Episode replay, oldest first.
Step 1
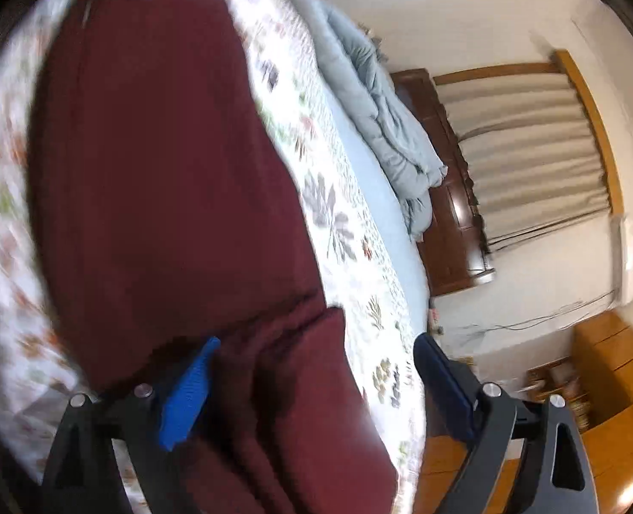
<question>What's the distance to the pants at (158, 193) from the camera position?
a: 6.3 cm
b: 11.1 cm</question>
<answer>b</answer>
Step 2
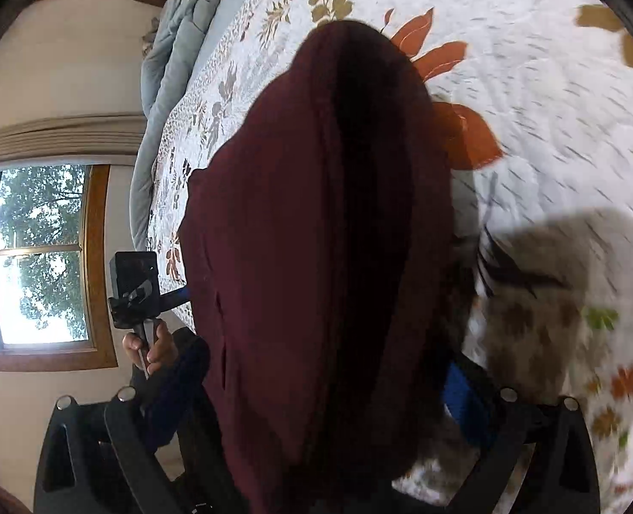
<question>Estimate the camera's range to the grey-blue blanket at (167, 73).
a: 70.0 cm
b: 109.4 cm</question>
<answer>a</answer>
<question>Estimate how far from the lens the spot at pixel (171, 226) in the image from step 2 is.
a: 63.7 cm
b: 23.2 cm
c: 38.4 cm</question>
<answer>a</answer>
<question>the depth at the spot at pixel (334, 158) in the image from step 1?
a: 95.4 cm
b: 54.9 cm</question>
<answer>b</answer>
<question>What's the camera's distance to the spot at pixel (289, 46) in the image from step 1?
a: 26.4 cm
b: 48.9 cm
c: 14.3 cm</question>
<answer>b</answer>
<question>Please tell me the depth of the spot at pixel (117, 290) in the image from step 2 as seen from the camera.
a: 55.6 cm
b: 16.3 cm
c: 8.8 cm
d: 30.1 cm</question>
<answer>d</answer>
